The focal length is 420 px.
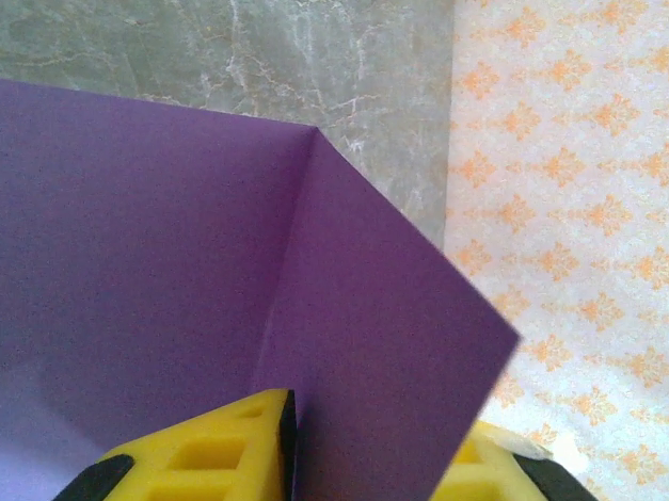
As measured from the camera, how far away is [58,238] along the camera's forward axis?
110 millimetres

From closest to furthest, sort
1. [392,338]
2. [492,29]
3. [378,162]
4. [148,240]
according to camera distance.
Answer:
[392,338]
[148,240]
[378,162]
[492,29]

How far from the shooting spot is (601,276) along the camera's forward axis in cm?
61.1

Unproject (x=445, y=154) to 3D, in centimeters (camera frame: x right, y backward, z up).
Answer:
(16.0, -61.0, 14.0)

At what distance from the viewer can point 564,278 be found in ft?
2.072

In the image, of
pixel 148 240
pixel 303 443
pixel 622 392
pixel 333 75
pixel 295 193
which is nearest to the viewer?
pixel 303 443

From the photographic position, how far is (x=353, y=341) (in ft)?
0.253

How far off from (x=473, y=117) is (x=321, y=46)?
0.484 metres

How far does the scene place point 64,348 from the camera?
117 millimetres

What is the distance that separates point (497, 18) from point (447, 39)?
14.2 cm

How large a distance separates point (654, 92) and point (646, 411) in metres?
0.445

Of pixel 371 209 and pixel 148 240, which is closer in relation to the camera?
pixel 371 209

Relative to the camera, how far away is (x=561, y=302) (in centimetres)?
63.5

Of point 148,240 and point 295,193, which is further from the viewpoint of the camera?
point 295,193

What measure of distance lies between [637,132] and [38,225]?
0.706 m

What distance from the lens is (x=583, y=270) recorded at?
0.620 meters

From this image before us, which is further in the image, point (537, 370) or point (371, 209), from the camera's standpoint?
point (537, 370)

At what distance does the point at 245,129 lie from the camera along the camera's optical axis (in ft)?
0.433

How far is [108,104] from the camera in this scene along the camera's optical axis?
0.360ft

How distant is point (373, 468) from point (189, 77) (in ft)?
0.513

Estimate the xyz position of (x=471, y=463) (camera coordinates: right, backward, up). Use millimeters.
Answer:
(21, -65, -33)

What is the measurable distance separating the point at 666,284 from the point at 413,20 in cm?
49.2

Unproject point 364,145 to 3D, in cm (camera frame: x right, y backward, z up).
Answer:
(2.3, -33.0, 8.3)
